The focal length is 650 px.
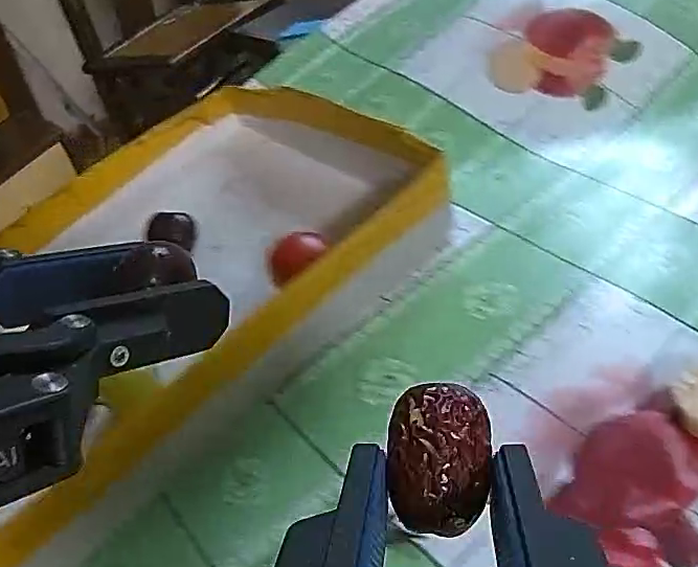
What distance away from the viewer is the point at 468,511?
0.111m

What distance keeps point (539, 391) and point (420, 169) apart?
4.71 inches

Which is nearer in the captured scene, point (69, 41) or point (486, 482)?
point (486, 482)

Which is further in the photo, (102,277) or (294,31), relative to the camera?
(294,31)

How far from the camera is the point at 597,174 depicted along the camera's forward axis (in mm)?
317

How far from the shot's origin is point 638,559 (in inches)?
6.92

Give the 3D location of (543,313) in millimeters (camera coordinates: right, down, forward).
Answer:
(81, 12, 260)

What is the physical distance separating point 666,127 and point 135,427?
31.4cm

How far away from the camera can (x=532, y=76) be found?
0.369 m

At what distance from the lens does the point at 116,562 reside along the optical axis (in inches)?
8.69

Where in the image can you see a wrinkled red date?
(437, 455)

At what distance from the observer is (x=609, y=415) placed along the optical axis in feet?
0.710

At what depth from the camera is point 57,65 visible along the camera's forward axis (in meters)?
1.945

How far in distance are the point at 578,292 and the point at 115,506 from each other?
0.206 metres

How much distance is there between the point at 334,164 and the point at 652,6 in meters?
0.243

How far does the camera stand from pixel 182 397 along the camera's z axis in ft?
0.724

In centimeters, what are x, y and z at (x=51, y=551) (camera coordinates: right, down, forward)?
(-11.1, 9.6, 20.4)

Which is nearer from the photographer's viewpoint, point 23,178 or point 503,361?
point 503,361
